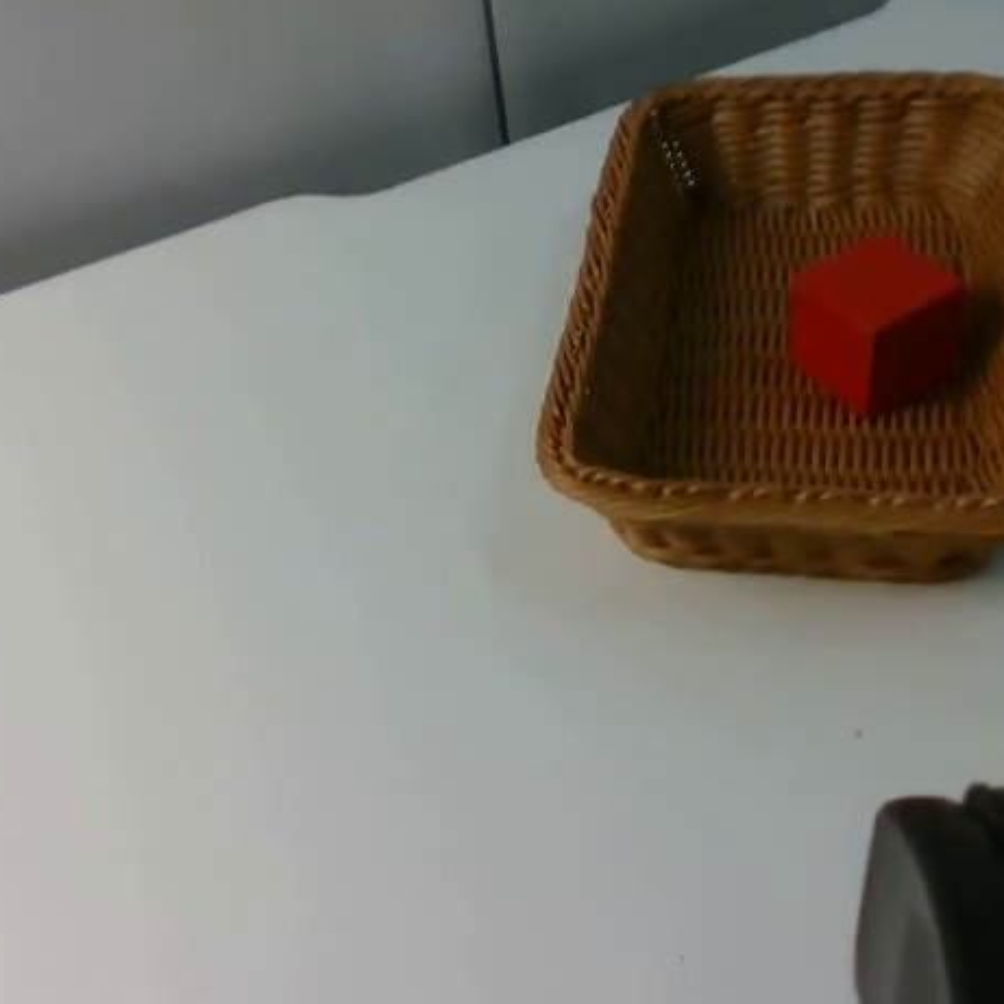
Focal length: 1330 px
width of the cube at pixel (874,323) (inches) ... 3.1
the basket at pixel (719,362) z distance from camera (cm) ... 61.5
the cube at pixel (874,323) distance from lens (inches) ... 21.3
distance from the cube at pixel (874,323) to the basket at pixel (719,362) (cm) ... 8.9
